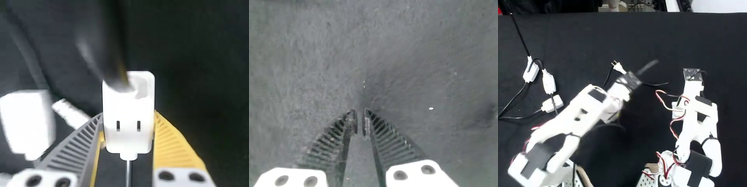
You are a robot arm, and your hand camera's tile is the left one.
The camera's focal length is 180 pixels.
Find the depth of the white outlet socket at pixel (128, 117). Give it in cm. 10.9 cm
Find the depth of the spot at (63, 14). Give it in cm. 14.1 cm
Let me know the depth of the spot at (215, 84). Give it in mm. 144 mm
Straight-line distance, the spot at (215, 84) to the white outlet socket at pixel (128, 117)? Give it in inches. 3.3 in
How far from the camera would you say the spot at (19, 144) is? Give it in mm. 146 mm
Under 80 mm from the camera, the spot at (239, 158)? No
